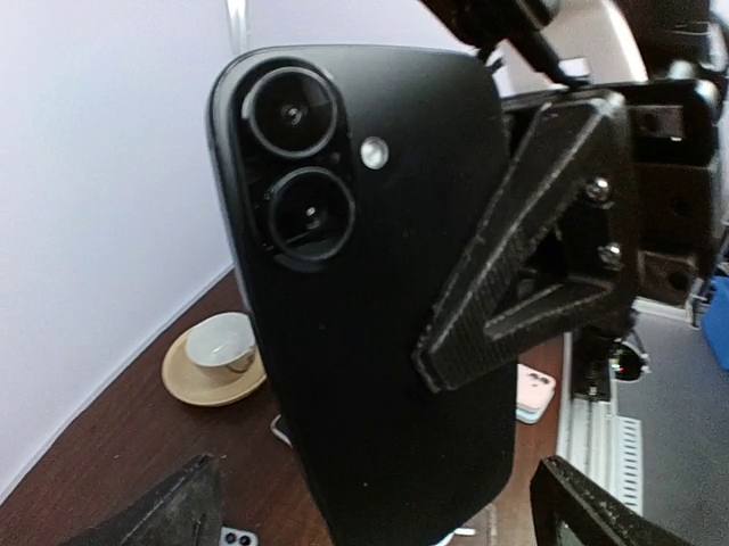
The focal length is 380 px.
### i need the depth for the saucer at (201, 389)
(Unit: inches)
21.2 in.

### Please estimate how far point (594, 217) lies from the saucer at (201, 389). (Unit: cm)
58.4 cm.

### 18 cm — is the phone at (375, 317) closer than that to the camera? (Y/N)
Y.

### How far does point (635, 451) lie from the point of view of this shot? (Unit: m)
0.412 m.

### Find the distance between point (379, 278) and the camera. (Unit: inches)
3.0 in.

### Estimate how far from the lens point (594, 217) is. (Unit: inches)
3.5 in.

